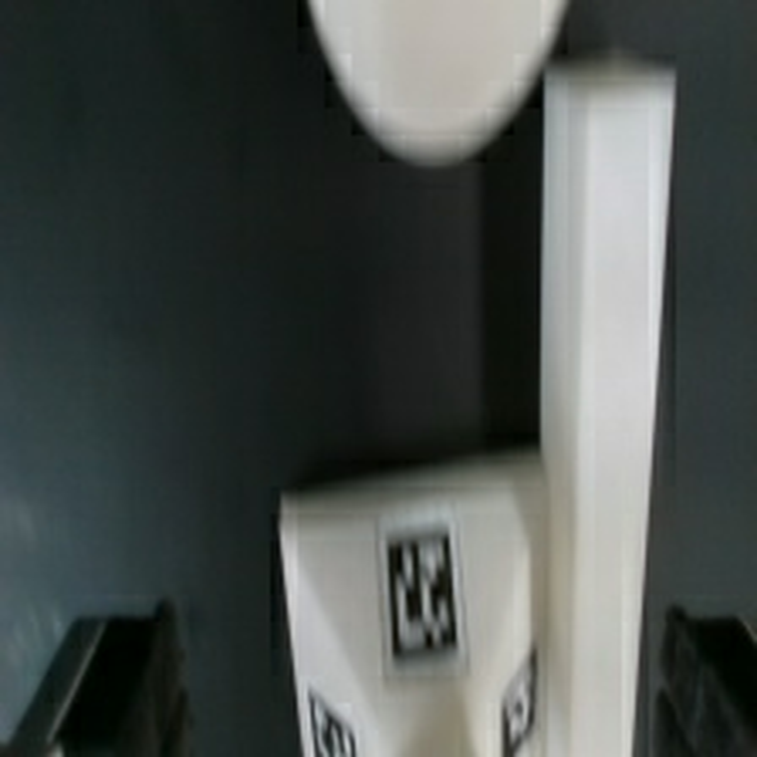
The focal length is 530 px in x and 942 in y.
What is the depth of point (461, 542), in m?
0.163
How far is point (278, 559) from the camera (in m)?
0.179
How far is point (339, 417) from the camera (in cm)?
16.8
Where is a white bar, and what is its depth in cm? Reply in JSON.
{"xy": [609, 123], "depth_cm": 12.2}
